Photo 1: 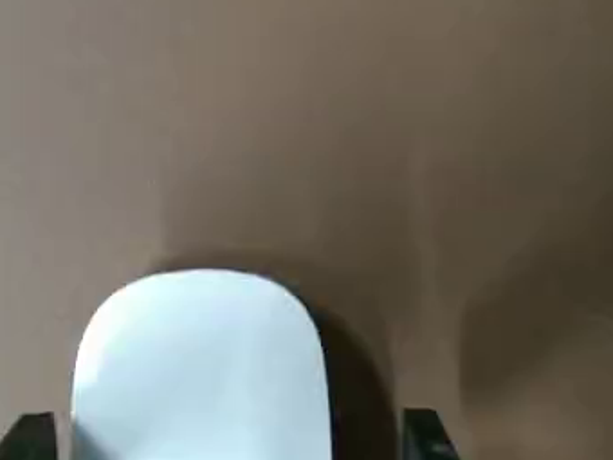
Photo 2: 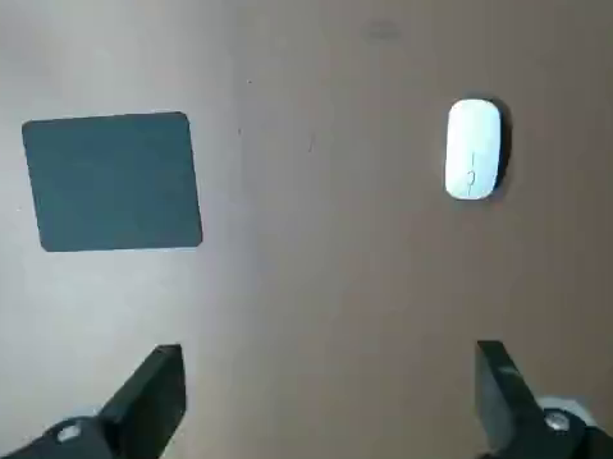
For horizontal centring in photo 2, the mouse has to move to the left.
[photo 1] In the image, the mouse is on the left.
